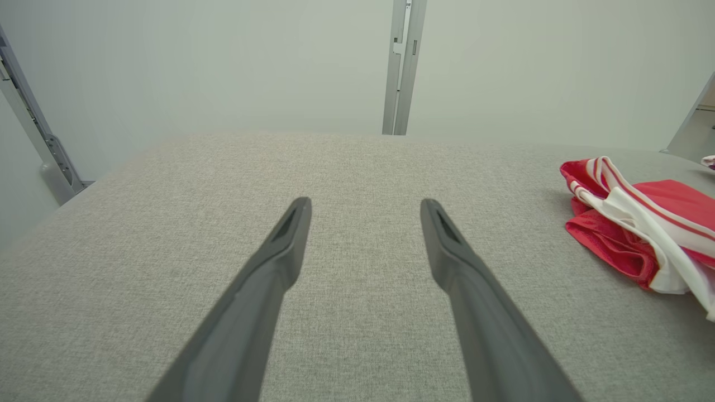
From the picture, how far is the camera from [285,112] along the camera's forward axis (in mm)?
794

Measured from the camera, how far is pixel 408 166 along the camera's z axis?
38.0 centimetres

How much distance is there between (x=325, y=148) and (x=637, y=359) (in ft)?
1.30

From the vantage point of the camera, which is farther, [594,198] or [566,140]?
[566,140]

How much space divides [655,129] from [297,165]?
3.956 ft

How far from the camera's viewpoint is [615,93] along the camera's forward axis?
79.5 centimetres

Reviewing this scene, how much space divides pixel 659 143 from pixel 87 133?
6.167 feet

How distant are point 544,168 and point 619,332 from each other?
0.26 metres

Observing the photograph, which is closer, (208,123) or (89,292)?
(89,292)

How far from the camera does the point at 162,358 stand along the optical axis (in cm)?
17.2

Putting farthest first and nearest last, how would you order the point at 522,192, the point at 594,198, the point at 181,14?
the point at 181,14 > the point at 522,192 > the point at 594,198

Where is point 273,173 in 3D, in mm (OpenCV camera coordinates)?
(-108, -24, 350)

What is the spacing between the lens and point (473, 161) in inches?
15.69

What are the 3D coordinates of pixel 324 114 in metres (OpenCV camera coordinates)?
(-0.097, -0.227, 0.801)

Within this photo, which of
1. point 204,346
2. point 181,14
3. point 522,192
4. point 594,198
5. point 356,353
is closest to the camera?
point 204,346

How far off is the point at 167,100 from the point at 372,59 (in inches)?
23.29

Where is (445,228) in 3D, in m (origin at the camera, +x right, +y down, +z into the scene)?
(0.029, 0.012, 0.091)

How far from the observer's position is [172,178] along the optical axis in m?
0.34

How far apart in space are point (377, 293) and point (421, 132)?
2.277 feet

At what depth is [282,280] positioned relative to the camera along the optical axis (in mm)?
80

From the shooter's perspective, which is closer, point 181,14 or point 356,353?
point 356,353

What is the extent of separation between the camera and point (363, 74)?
74.5cm

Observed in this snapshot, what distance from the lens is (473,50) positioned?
72.0 centimetres
